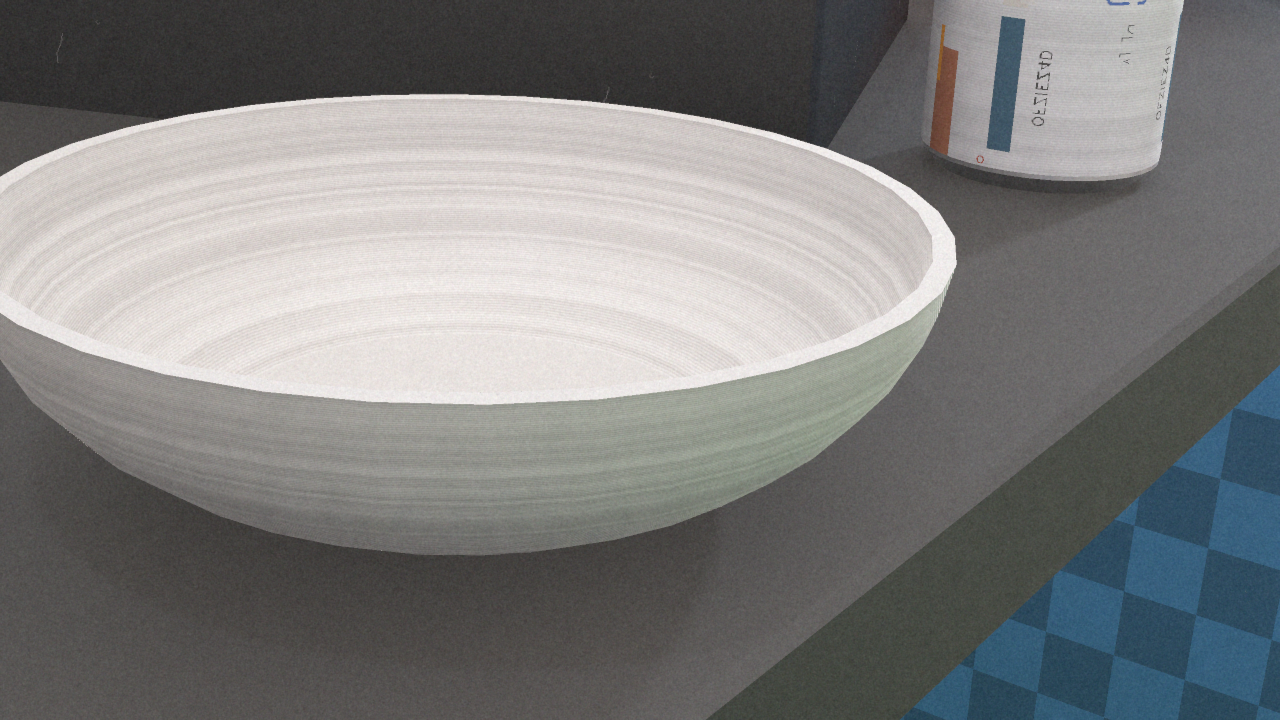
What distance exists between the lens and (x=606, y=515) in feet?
0.653

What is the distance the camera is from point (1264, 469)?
3.507ft

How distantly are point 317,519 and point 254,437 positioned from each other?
1.5 cm

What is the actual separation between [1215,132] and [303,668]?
1.038ft

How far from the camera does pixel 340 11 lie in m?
0.395

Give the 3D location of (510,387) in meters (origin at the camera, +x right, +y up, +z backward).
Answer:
(-0.019, -0.004, -0.266)

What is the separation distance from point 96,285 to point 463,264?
0.202 feet

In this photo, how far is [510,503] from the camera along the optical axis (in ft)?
0.628

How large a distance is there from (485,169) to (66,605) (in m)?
0.115

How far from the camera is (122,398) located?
191mm

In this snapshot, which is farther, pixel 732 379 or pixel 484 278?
pixel 484 278

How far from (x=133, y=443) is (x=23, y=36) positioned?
0.827 feet

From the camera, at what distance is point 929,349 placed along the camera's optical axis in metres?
0.299

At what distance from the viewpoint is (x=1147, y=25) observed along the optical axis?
1.228 ft

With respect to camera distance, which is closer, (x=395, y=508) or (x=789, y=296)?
(x=395, y=508)

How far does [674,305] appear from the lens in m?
0.283

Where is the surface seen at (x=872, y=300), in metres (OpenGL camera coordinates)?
(0.033, 0.008, -0.254)

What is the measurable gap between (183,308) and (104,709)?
0.295 feet

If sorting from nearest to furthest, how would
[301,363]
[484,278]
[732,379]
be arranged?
[732,379] → [301,363] → [484,278]

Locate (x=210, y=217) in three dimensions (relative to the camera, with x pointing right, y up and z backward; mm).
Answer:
(-67, 22, -280)

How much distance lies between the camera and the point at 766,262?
0.915 ft

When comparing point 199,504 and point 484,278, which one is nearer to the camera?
point 199,504

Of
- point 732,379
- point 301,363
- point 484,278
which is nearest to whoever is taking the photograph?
point 732,379
